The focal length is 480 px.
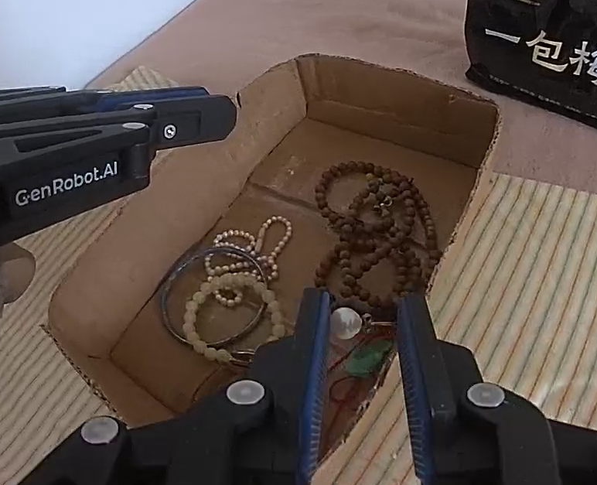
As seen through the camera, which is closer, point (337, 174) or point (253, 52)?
point (337, 174)

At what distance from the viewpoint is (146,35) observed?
54.8cm

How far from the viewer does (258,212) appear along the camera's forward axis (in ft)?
1.08

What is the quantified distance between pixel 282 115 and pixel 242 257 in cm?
12.1

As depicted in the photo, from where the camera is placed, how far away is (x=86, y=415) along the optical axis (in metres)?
0.27

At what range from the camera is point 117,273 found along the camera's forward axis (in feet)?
0.91

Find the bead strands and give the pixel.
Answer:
[376,229]

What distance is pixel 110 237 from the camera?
26.8 cm

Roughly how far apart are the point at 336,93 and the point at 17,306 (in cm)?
30.3

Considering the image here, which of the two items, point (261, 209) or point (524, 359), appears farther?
point (261, 209)

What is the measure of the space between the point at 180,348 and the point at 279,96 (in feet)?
0.64

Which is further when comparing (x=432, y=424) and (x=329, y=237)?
(x=329, y=237)

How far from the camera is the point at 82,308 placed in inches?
10.25

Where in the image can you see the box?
(477, 136)

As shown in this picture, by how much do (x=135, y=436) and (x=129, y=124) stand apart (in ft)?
0.32

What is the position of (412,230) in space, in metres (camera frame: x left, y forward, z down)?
(-0.071, 0.293, -0.007)

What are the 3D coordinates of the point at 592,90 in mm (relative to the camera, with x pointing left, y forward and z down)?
(-226, 302, -113)

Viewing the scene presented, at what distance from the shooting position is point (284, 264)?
29.9 cm

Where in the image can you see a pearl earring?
(346, 323)

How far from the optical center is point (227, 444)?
7.0 centimetres
